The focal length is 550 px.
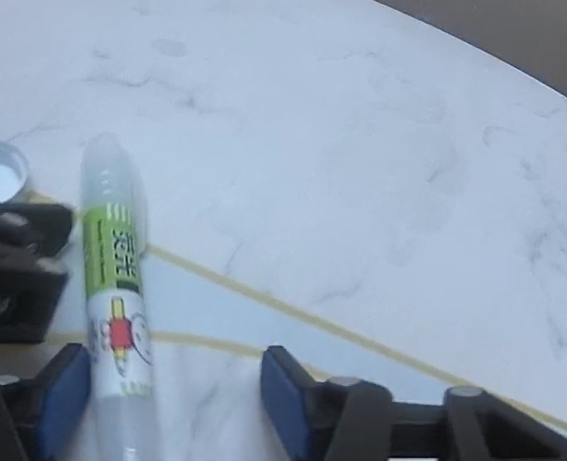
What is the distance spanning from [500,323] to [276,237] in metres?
0.103

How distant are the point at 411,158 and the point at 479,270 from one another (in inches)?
2.82

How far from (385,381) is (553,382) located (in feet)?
0.270

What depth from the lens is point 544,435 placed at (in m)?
0.078

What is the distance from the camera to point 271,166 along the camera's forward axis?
0.247m

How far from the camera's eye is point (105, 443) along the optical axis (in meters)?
0.145

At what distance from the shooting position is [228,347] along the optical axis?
7.16 inches

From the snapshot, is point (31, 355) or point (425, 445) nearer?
point (425, 445)

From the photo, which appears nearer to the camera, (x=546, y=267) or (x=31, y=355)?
(x=31, y=355)

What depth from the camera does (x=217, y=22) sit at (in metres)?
0.324

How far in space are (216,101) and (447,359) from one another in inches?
6.34

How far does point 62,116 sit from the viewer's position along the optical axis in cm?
23.4

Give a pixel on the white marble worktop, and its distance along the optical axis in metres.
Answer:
(341, 137), 0.276 metres

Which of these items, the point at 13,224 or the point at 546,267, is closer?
the point at 13,224

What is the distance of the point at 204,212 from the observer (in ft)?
0.715

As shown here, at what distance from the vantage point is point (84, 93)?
248 millimetres

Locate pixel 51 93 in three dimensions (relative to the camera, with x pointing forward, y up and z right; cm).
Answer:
(24.3, 6.6, -10.9)

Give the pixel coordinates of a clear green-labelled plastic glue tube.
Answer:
[115,271]

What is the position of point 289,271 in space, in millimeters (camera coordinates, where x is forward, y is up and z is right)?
(210, -15, 2)
